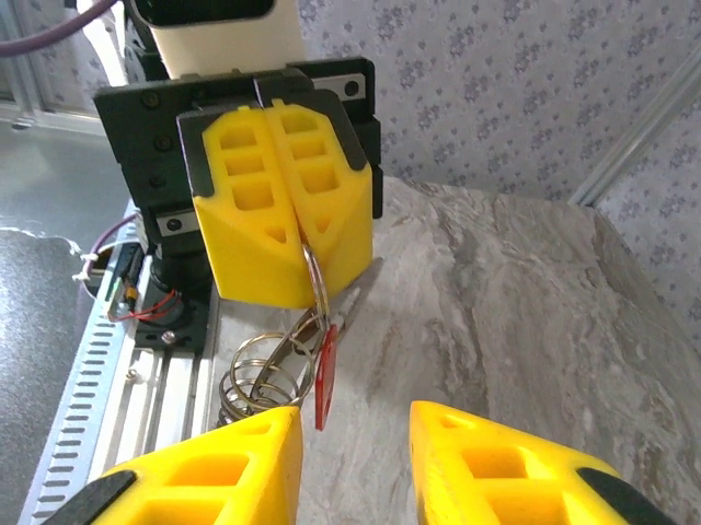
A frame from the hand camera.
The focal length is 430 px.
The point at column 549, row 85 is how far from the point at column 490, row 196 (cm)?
The segment joining the point at column 490, row 196 and the point at column 549, row 85 has a length of 21cm.
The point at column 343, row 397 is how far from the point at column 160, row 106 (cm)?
The segment joining the point at column 160, row 106 and the point at column 343, row 397 has a length of 38cm.
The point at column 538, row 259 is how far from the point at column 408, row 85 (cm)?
The segment joining the point at column 408, row 85 and the point at column 538, row 259 has a length of 36cm.
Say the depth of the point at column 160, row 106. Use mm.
From where the picture was taken, the point at column 160, row 106 is about 142mm away.
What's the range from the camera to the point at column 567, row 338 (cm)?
The point at column 567, row 338 appears at a camera distance of 61cm.
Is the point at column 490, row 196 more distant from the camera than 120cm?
no
